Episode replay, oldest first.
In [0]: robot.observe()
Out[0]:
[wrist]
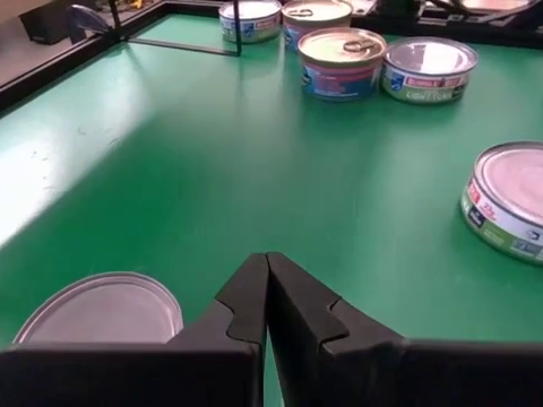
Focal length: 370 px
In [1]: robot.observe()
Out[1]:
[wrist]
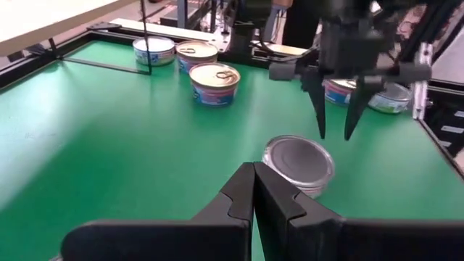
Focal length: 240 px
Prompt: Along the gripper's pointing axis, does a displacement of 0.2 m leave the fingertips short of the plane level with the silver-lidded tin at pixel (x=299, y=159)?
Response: no

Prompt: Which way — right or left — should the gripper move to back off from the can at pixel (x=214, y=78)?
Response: right

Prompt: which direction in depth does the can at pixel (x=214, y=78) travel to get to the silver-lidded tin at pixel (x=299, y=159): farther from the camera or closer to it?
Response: closer

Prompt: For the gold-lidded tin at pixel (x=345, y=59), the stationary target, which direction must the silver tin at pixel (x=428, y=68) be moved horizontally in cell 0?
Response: left

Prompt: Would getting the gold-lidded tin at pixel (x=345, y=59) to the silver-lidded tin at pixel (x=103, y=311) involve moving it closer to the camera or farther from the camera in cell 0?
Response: closer

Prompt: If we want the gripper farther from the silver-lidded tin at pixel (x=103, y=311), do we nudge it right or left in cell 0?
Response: right

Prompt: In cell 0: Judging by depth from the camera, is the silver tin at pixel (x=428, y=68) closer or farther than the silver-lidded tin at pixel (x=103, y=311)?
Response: farther

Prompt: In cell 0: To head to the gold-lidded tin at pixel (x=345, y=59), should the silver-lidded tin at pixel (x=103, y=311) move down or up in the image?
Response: up

